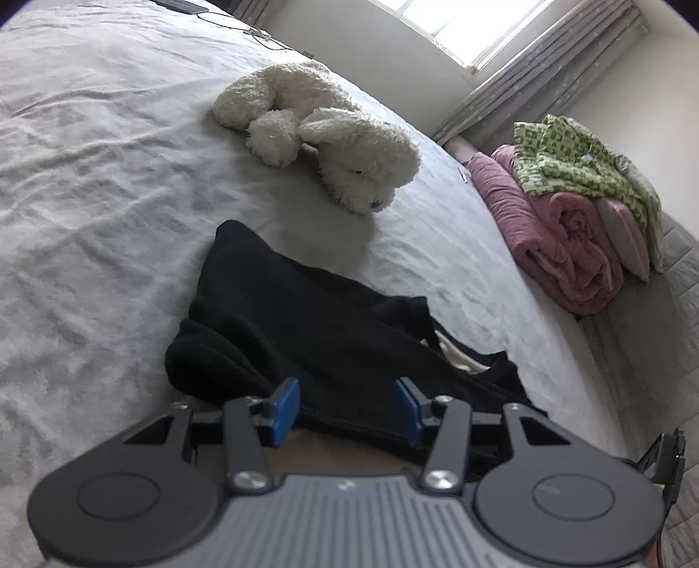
**Question:** The rolled pink blanket at column 562, row 240 or the surface at column 224, row 70: which one is farther away from the camera?
A: the rolled pink blanket at column 562, row 240
B: the surface at column 224, row 70
**Answer:** A

**Question:** How do the white plush dog at column 332, row 144 and the black garment at column 306, row 323 compare, which is closer to the camera?
A: the white plush dog
B: the black garment
**Answer:** B

**Question:** Is the green patterned cloth at column 568, row 157 in front of the pale bed sheet at column 88, row 175, as seen from the camera?
A: Yes
B: No
**Answer:** B

**Question:** Next, the distance between the white plush dog at column 332, row 144 and the green patterned cloth at column 568, row 157.
A: 38.0 in
B: 118.1 in
C: 21.5 in
D: 66.9 in
**Answer:** A

**Question:** closer one? the surface at column 620, row 377 / the surface at column 153, row 341
A: the surface at column 153, row 341
B: the surface at column 620, row 377
**Answer:** A

**Question:** Do you think the surface at column 134, row 268 or the surface at column 253, row 203 is closer to the camera?
A: the surface at column 253, row 203
B: the surface at column 134, row 268
**Answer:** B

**Question:** How much distance lies between the pale bed sheet at column 88, row 175 and the rolled pink blanket at column 562, row 240, point to point?
A: 41.3 in
B: 20.8 in
**Answer:** A

**Question:** Which is the closer of the two, the surface at column 420, row 457 or the surface at column 533, row 491?
A: the surface at column 533, row 491
B: the surface at column 420, row 457
**Answer:** A

